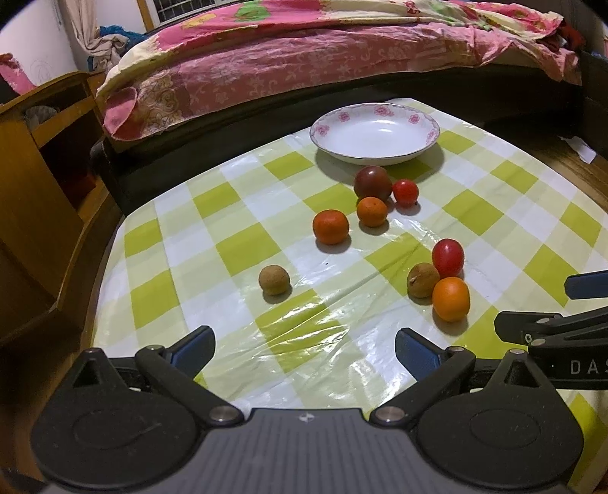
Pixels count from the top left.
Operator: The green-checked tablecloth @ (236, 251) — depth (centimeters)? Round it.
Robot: Approx. 29 cm.
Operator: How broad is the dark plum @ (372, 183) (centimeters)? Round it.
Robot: Approx. 4 cm.
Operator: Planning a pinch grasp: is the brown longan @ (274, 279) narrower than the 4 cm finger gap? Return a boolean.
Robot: True
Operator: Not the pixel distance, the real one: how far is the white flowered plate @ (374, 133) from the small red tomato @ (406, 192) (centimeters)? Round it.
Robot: Approx. 17 cm.
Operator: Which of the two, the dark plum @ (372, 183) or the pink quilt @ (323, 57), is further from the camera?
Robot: The pink quilt.
